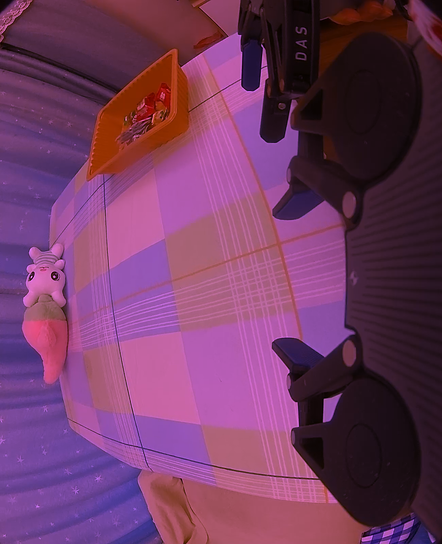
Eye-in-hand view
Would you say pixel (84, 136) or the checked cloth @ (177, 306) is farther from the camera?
pixel (84, 136)
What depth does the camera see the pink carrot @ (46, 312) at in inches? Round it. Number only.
21
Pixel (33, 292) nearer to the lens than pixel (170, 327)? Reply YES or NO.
NO
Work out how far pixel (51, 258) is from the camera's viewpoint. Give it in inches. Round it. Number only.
25
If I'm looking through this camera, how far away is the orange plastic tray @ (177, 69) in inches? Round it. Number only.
13
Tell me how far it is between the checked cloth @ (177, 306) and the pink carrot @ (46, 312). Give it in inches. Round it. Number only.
16
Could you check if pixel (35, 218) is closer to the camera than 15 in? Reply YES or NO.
NO
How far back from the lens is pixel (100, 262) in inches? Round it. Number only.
20
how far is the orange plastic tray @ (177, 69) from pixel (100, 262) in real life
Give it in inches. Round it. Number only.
17
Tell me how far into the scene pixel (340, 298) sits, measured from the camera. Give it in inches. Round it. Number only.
9
